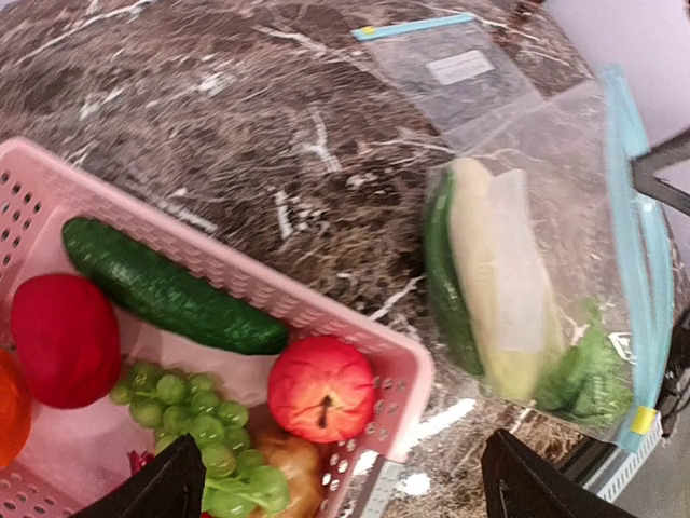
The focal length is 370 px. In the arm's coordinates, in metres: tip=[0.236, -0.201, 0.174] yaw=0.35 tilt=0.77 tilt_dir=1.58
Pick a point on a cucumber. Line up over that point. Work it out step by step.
Cucumber: pixel (140, 280)
Where the gripper would land: (283, 414)
Error right in the image ≈ -0.086 m
Error up in the image ≈ 0.073 m
Image right, in the arm's axes = (cos(yaw), sin(yaw)) = (cos(0.35), sin(0.35)) = (0.939, 0.343)
Image up, in the arm's axes = (-sin(yaw), cos(yaw)) = (-0.343, 0.939)
Move = error right × image right + error up × image up = -0.086 × (0.939, 0.343) + 0.073 × (-0.343, 0.939) = (-0.106, 0.039) m
New position = tip + move = (0.236, -0.201) + (-0.106, 0.039) = (0.130, -0.162) m
Length of the move = √((-0.106)² + 0.039²) = 0.113 m
Lined up to begin with (within 0.02 m)? 0.113 ≥ 0.02, so no
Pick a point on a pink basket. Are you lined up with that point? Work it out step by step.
Pink basket: pixel (72, 459)
Where the gripper would land: (283, 414)
Error right in the image ≈ -0.143 m
Error up in the image ≈ -0.051 m
Image right, in the arm's axes = (cos(yaw), sin(yaw)) = (cos(0.35), sin(0.35)) = (0.939, 0.343)
Image up, in the arm's axes = (-sin(yaw), cos(yaw)) = (-0.343, 0.939)
Move = error right × image right + error up × image up = -0.143 × (0.939, 0.343) + (-0.051) × (-0.343, 0.939) = (-0.117, -0.097) m
New position = tip + move = (0.236, -0.201) + (-0.117, -0.097) = (0.119, -0.298) m
Length of the move = √((-0.117)² + (-0.097)²) = 0.152 m
Lined up (within 0.02 m)? 0.152 ≥ 0.02, so no
